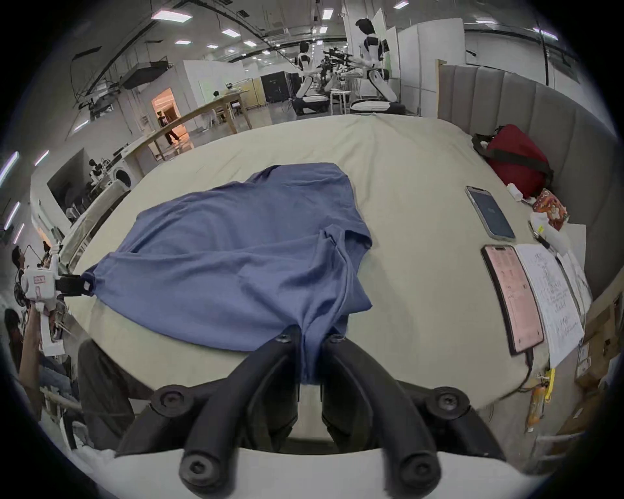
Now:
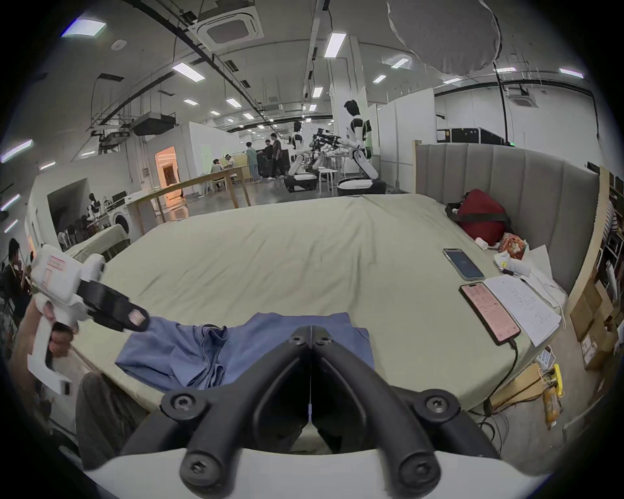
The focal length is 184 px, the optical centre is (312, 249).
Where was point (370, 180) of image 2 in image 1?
[388, 103]
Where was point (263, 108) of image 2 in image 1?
[266, 34]
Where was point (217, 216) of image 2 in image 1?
[206, 148]
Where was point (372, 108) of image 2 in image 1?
[391, 31]
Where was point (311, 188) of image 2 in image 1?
[322, 110]
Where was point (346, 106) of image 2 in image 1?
[358, 24]
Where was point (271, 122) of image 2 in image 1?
[277, 47]
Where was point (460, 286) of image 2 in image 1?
[484, 246]
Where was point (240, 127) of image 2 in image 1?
[243, 56]
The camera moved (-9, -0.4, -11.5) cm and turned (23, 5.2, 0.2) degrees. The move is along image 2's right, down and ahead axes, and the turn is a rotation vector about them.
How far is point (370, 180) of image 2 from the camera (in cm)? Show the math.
Same point in image 1: (388, 103)
Lens distortion: too large to triangulate
Depth by eye ≈ 241.2 cm
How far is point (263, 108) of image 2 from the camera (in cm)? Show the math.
Same point in image 1: (266, 34)
Lens distortion: too large to triangulate
Depth by eye ≈ 649.2 cm
